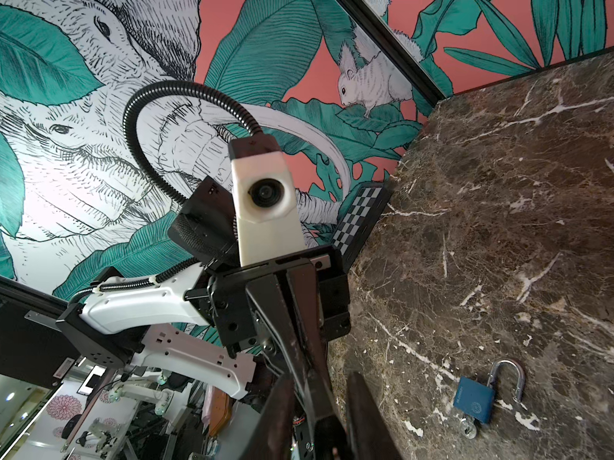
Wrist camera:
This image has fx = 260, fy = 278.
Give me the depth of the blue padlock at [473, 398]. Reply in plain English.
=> Approximately 27.9 cm.
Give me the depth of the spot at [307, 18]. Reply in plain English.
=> Approximately 65.9 cm.
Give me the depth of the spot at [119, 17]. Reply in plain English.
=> Approximately 58.1 cm.
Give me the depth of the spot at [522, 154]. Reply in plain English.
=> Approximately 40.3 cm.
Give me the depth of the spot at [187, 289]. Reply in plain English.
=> Approximately 31.4 cm.
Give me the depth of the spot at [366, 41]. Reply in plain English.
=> Approximately 69.8 cm.
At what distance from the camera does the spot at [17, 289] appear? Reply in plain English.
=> I'd say 66.0 cm.
